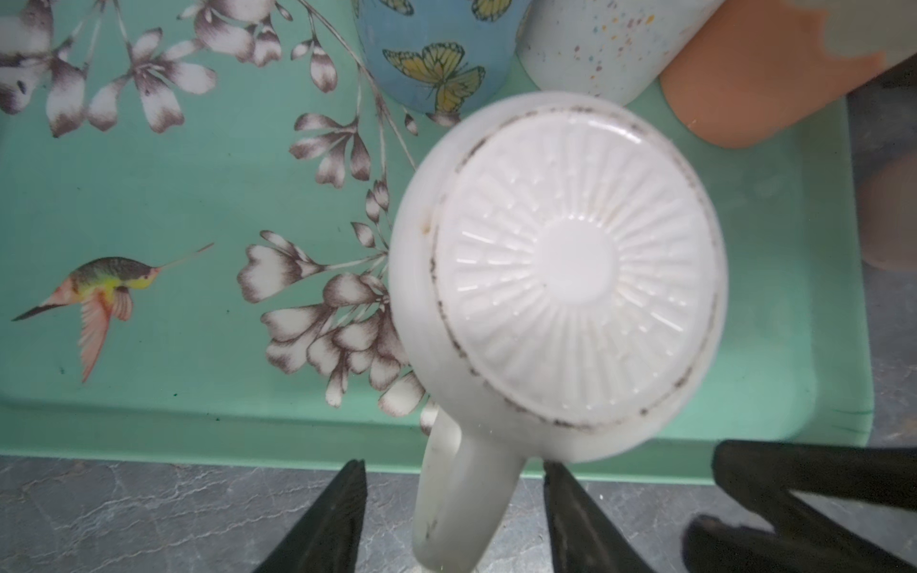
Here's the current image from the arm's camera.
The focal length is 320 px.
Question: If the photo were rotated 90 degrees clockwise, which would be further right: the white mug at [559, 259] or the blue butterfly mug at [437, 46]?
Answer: the blue butterfly mug

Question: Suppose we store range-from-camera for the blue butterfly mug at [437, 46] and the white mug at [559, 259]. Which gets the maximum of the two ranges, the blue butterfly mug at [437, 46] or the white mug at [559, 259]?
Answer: the blue butterfly mug

